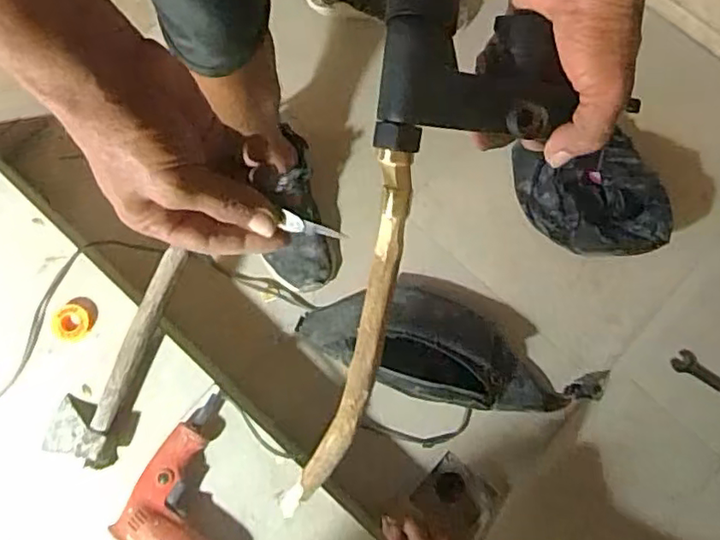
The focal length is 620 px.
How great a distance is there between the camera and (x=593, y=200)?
1.028 metres

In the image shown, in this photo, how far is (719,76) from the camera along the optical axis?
3.650ft

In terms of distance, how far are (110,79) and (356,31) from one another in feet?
2.767

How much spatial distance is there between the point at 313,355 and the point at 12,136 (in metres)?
0.604

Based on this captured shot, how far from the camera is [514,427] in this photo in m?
0.982

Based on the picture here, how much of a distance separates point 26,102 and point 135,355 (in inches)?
18.85

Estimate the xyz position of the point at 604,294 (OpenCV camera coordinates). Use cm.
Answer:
(40.7, 4.1, 103.9)

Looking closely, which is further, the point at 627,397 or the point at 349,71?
the point at 349,71

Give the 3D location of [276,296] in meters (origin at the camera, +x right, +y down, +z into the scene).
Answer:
(-0.137, 0.043, 1.024)

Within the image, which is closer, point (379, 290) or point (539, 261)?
point (379, 290)

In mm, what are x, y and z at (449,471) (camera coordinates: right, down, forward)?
(141, 317, 982)

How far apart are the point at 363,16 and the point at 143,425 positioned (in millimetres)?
753

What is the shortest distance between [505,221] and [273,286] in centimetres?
41.6

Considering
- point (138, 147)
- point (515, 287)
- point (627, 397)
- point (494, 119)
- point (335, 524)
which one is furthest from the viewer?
point (515, 287)

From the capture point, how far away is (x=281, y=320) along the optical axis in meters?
1.015

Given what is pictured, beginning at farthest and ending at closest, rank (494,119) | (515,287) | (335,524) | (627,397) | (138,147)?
(515,287) → (627,397) → (335,524) → (494,119) → (138,147)

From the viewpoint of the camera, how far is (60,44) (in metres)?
0.306

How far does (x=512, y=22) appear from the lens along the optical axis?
0.392m

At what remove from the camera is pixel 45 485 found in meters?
0.848

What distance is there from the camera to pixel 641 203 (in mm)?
1007

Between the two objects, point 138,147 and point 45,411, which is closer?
point 138,147

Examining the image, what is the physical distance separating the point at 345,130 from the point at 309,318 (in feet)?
1.121

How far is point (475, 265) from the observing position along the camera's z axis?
3.488 feet
